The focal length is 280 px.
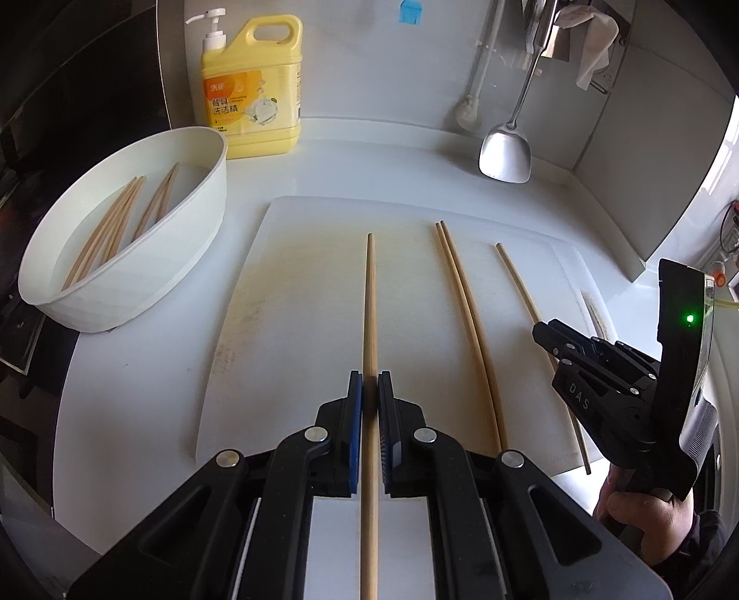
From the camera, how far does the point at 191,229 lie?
193mm

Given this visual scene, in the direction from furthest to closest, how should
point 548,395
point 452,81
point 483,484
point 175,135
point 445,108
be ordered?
point 445,108 → point 452,81 → point 175,135 → point 548,395 → point 483,484

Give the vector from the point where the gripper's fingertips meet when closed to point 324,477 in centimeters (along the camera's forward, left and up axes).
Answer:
(-6.8, 1.1, -0.8)

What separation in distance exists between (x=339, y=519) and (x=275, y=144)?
438mm

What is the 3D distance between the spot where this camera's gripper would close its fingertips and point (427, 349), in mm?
82

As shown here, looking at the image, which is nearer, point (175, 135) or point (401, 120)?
point (175, 135)

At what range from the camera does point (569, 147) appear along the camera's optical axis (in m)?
0.400

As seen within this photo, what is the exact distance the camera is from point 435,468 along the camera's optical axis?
0.062m

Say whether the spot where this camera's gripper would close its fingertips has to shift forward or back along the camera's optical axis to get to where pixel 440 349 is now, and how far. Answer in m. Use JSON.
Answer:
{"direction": "forward", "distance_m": 0.071}

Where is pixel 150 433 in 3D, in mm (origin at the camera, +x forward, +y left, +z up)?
(146, 160, -91)

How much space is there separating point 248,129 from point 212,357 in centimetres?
31.8

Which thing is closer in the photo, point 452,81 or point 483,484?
point 483,484

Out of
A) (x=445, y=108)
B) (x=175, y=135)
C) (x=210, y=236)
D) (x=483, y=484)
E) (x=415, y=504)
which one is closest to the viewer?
(x=483, y=484)

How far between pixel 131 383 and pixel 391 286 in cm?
23.4

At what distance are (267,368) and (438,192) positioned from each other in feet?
0.978

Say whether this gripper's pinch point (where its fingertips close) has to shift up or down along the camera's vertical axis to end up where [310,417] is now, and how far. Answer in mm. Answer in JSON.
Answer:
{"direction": "down", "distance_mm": 33}

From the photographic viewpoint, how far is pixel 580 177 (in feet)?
1.399

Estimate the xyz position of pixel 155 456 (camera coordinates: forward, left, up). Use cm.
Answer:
(13.8, 15.1, -10.5)

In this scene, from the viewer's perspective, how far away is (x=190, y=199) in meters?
0.174

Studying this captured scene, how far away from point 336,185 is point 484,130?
0.970ft

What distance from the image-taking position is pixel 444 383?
0.186 meters

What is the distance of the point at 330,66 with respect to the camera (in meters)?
0.311

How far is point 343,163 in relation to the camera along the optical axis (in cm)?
36.2

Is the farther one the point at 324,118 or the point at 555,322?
the point at 324,118

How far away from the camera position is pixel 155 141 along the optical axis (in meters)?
0.259

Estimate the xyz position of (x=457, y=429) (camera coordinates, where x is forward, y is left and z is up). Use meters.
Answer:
(0.169, -0.058, -0.079)

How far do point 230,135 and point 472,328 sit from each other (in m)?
0.396
